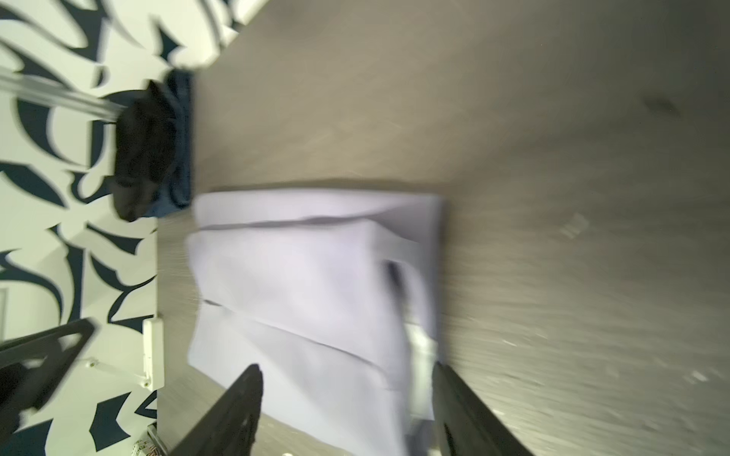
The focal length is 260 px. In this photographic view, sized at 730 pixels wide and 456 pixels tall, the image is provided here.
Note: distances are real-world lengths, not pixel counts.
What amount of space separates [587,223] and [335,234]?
0.16 metres

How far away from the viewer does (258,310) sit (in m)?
0.29

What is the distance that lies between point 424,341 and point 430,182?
10.5cm

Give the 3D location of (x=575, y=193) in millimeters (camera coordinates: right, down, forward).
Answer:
(116, -18, 132)

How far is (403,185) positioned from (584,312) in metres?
0.13

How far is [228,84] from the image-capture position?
0.41 metres

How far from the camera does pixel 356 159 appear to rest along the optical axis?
0.751 ft

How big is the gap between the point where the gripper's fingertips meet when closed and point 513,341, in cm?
10.8

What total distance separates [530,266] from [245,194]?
1.037 feet

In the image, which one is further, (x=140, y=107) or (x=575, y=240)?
(x=140, y=107)

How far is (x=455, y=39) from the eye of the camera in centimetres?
17.4

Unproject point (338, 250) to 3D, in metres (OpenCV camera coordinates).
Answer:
(-0.011, 0.016, 0.214)

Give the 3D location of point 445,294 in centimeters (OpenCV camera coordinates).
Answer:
(6.4, 4.1, 17.5)

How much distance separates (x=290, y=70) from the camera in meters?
0.30

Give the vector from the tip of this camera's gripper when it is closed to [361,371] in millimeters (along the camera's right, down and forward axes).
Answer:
(6, 55, 109)

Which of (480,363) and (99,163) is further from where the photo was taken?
(99,163)

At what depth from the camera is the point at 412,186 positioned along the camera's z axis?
7.57 inches

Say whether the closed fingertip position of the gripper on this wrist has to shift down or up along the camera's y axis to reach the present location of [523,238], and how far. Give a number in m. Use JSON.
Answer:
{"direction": "up", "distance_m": 0.046}

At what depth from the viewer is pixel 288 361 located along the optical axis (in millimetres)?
261

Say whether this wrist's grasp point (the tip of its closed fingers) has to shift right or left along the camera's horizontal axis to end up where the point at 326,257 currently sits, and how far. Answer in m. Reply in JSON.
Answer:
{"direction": "left", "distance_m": 0.024}

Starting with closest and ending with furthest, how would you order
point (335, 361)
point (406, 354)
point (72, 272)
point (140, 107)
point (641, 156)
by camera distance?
point (641, 156), point (406, 354), point (335, 361), point (140, 107), point (72, 272)

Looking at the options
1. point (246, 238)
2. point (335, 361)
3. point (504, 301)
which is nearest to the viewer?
point (504, 301)

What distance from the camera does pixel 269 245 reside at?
276mm

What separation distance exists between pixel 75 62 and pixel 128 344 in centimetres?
57.8

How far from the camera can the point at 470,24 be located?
0.549ft

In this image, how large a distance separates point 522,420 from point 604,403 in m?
0.04

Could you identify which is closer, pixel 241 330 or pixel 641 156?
pixel 641 156
